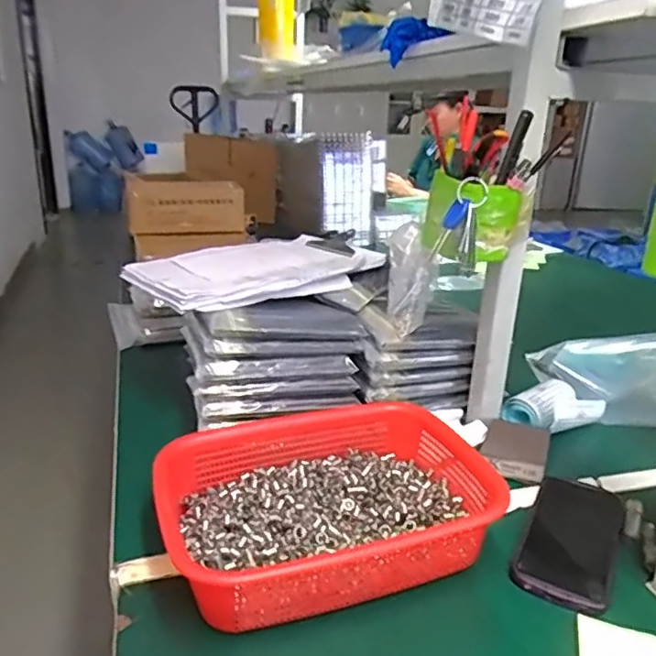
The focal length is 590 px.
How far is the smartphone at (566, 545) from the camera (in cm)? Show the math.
Opposite edges: (596, 487), (552, 602)
Physical size across the line of sight ≈ 11.4 cm
Size in the image = √((596 - 552)² + (602 - 487)²) = 123 px
Distance from the camera = focal length × physical size / size in the image = 590 × 11.4 / 123 = 54.7 cm
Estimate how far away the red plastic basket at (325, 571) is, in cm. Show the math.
Opposite edges: (166, 553), (503, 479)
Physical size across the line of sight ≈ 31.4 cm
Size in the image = √((503 - 166)² + (553 - 479)²) = 345 px
Distance from the camera = focal length × physical size / size in the image = 590 × 31.4 / 345 = 53.7 cm
